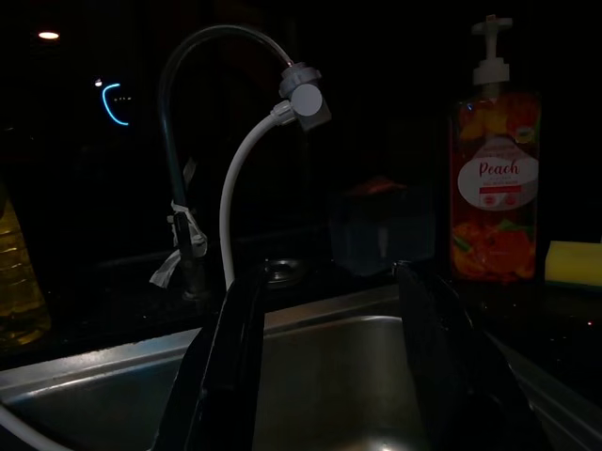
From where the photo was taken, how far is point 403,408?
18.20 inches

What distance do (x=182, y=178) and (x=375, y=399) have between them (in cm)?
36.4

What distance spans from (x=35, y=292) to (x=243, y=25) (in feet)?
1.246

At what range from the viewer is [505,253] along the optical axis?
1.424 ft

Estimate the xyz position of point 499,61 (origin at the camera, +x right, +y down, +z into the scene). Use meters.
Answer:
(0.213, -0.169, 0.404)

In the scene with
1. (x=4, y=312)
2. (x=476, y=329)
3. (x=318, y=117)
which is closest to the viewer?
(x=476, y=329)

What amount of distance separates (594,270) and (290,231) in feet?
1.215

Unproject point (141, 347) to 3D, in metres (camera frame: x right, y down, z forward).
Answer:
(-0.184, 0.148, 0.435)

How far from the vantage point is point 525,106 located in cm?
39.5

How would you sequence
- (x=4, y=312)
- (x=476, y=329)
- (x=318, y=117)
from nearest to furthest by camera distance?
(x=476, y=329) < (x=318, y=117) < (x=4, y=312)

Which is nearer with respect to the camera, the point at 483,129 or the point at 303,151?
the point at 483,129

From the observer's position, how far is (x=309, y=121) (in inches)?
14.69

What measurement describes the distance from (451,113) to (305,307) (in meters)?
0.289

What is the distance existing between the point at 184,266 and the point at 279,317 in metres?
0.131

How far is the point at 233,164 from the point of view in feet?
1.253

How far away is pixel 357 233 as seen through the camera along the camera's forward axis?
1.651ft

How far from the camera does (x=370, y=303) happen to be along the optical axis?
1.593ft

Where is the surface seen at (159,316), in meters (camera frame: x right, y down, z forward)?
(-0.176, 0.120, 0.469)

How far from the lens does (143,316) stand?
1.540ft

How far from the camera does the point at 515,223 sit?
0.423 meters

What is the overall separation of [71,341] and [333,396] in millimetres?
320

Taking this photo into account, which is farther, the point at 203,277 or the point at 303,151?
the point at 303,151

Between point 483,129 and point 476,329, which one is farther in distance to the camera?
point 483,129
